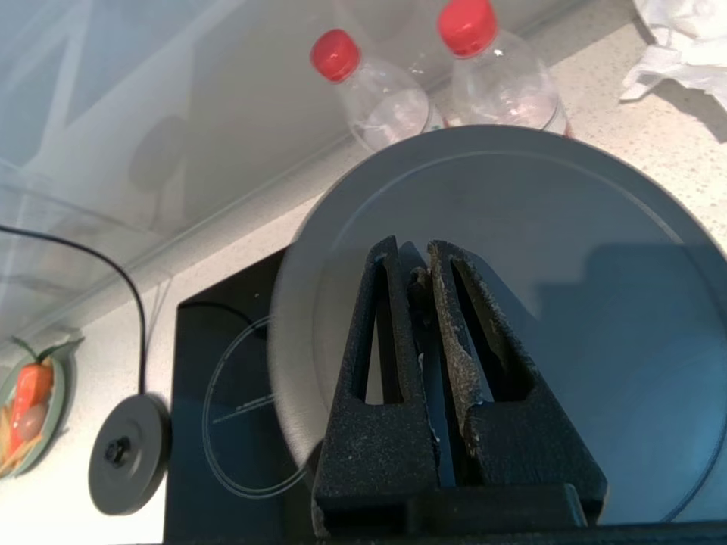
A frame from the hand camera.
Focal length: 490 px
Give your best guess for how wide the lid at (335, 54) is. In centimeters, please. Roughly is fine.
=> About 3 centimeters.
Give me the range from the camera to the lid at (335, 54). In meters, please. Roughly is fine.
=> It's about 0.32 meters away.
